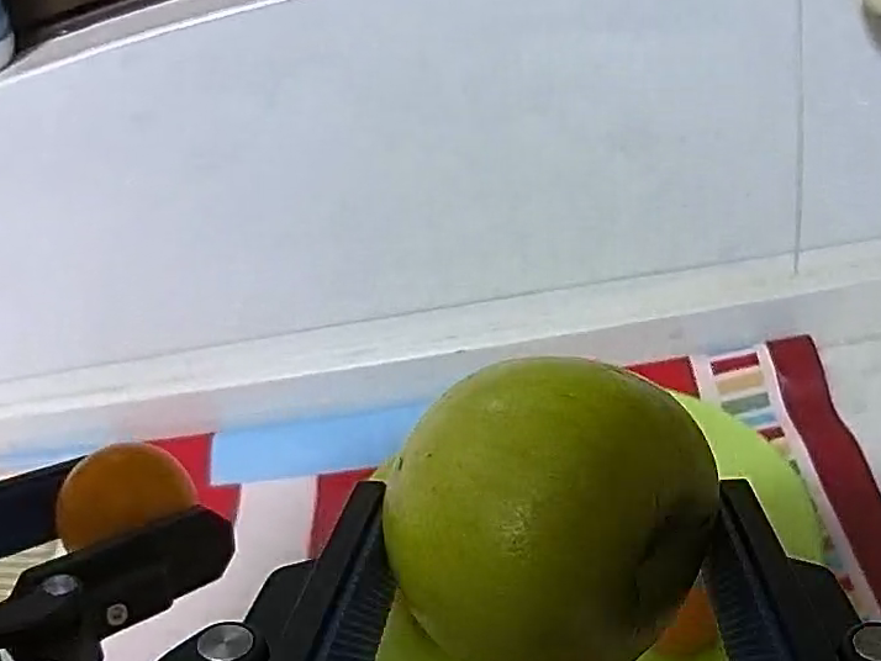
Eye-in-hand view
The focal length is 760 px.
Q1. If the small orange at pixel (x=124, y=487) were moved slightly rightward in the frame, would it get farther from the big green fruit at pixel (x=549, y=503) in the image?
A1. no

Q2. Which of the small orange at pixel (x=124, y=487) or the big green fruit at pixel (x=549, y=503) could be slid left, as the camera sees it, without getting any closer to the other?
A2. the small orange

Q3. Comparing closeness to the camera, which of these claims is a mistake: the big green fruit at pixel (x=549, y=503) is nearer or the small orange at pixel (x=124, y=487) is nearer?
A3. the small orange is nearer

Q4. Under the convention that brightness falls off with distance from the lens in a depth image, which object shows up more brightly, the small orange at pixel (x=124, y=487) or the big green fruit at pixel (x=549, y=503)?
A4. the big green fruit

